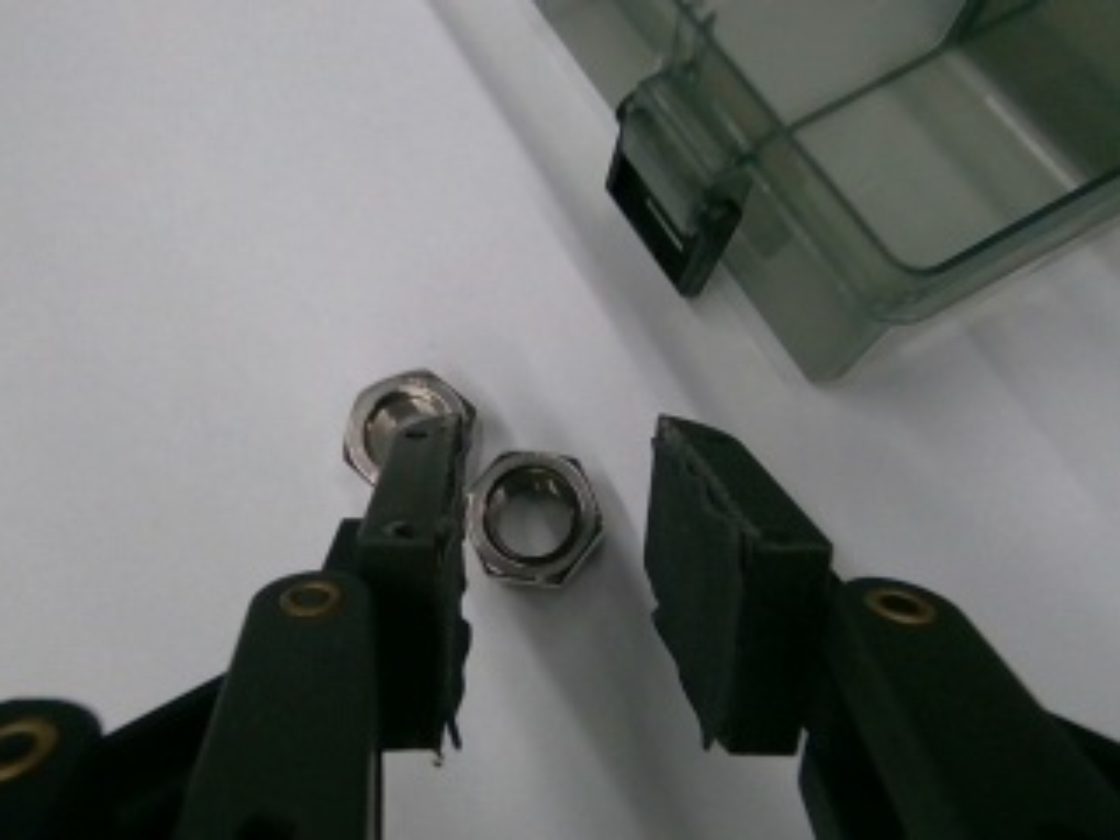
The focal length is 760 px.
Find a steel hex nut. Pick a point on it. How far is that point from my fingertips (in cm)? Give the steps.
Where the fingertips would meet: pixel (542, 464), depth ≈ 11.2 cm
Steel hex nut: pixel (407, 397), depth ≈ 12.9 cm
Forward = object depth - fingertip depth = 12.9 - 11.2 = 1.7 cm
Right of the fingertips ≈ -2.1 cm
Down from the fingertips ≈ -1.0 cm
Straight-line distance = √(forward² + right² + down²) = √(1.7² + (-2.1)² + (-1.0)²) = 2.9 cm
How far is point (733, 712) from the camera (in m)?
0.072
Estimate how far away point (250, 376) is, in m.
0.146
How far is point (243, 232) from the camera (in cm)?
15.6
